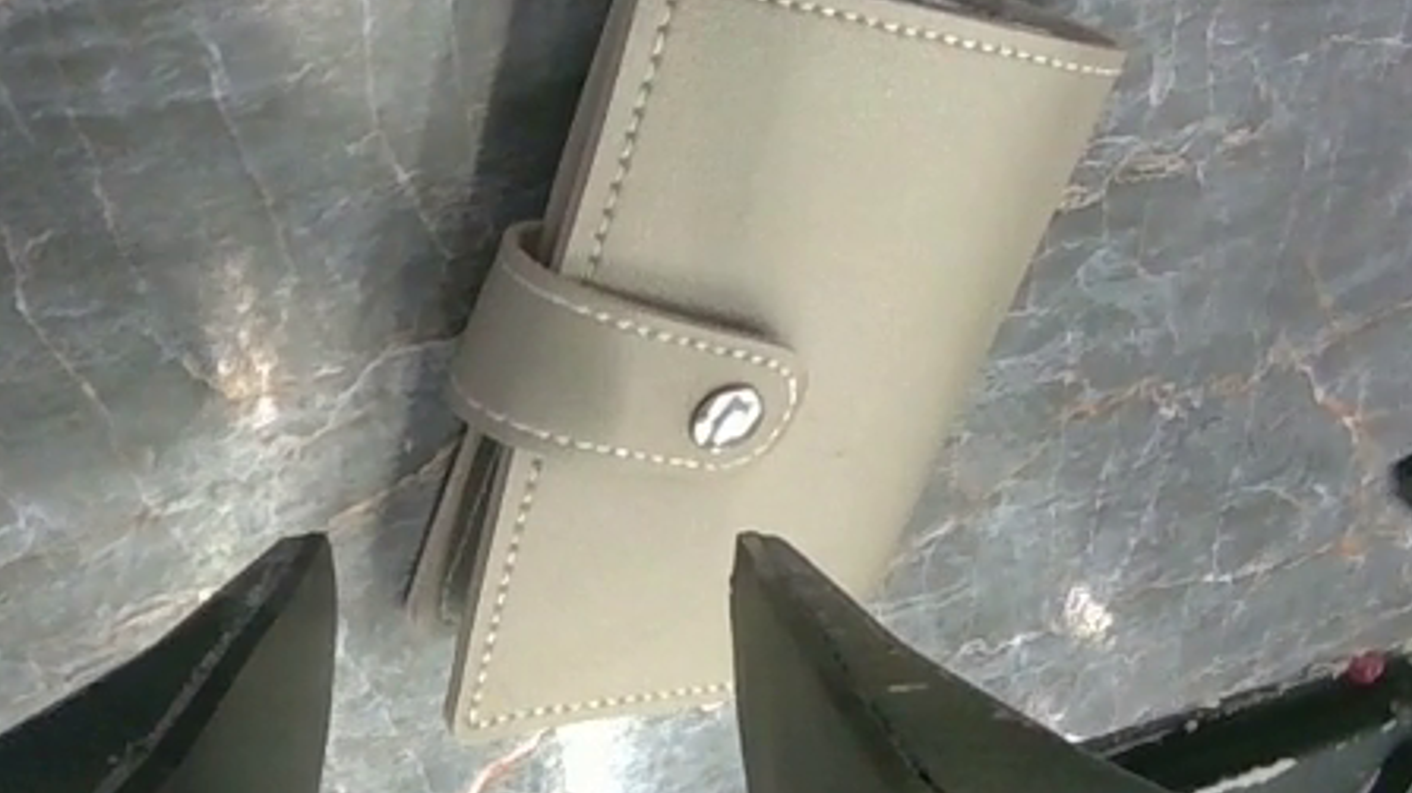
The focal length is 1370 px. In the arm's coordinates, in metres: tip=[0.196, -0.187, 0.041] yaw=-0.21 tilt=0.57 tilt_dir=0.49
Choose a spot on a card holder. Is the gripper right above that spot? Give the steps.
Card holder: at (737, 314)
Going straight down, the gripper lands at: (414, 419)
Offset right in the image ≈ 0.035 m
Offset up in the image ≈ 0.016 m
Image right, in the arm's axes = (cos(yaw), sin(yaw)) = (cos(-0.21), sin(-0.21)) = (0.978, -0.208)
Image up, in the arm's axes = (-sin(yaw), cos(yaw)) = (0.208, 0.978)
Move = offset right × image right + offset up × image up = 0.035 × (0.978, -0.208) + 0.016 × (0.208, 0.978) = (0.038, 0.008) m
New position = tip + move = (0.196, -0.187) + (0.038, 0.008) = (0.234, -0.179) m
Distance to move = √(0.038² + 0.008²) = 0.039 m
Lined up (within 0.02 m)? 0.039 ≥ 0.02, so no
